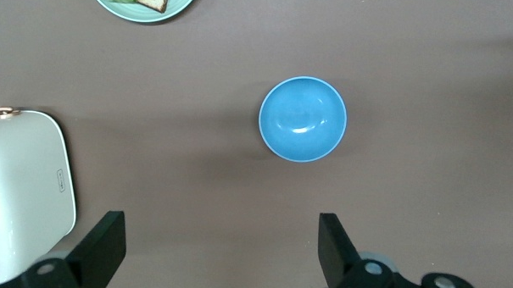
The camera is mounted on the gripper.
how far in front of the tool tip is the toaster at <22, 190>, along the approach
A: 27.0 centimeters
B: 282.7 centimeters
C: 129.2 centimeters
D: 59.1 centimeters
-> A: 27.0 centimeters
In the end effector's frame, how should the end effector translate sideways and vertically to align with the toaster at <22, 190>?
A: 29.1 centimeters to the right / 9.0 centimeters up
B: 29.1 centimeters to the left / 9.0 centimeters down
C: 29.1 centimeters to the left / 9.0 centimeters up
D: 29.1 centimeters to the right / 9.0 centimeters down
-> B: 29.1 centimeters to the left / 9.0 centimeters down
